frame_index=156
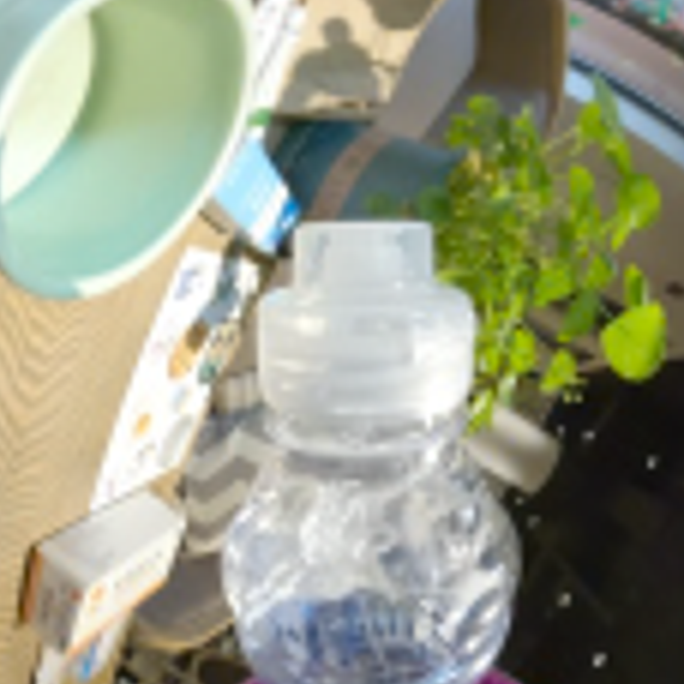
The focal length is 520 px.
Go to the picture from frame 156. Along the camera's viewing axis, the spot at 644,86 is 1.333 metres out.
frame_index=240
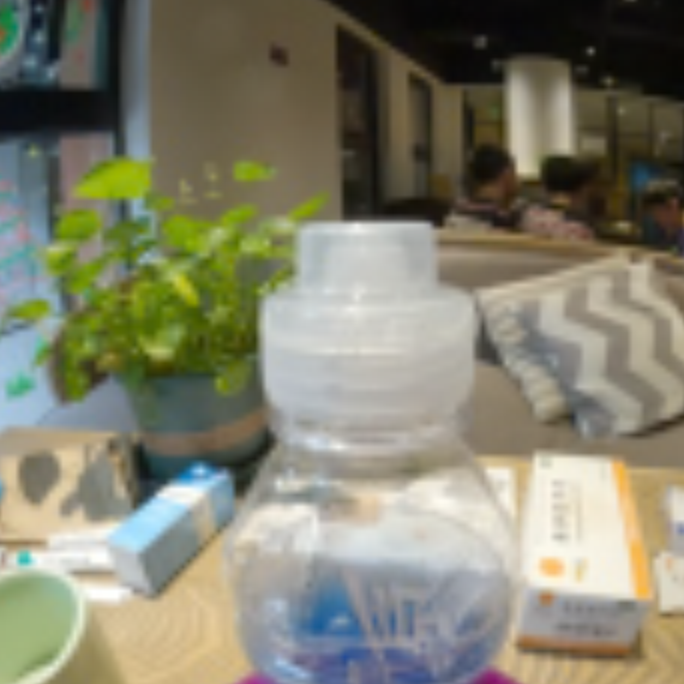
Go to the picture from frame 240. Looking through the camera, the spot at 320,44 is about 3.030 metres away.
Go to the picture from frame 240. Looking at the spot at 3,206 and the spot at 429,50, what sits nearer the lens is the spot at 3,206.
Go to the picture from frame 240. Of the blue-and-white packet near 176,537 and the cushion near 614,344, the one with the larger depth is the cushion.
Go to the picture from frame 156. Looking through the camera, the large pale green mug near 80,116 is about 0.172 metres away.
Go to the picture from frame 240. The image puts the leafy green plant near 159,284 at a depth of 0.397 metres.
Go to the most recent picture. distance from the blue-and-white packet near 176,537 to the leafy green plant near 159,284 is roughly 0.193 metres
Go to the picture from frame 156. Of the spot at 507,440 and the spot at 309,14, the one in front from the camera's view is the spot at 309,14.
